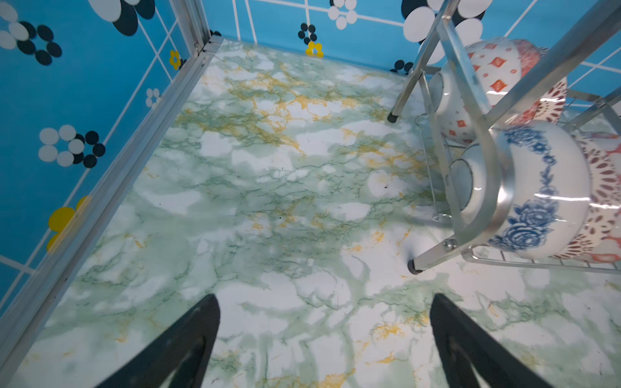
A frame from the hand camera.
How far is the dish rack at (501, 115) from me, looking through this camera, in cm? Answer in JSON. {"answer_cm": 15.6}
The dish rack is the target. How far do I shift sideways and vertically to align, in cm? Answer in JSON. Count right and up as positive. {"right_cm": 13.0, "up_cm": 5.8}
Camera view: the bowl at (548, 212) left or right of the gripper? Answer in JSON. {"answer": "right"}
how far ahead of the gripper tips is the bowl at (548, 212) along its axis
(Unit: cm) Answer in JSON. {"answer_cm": 6.9}
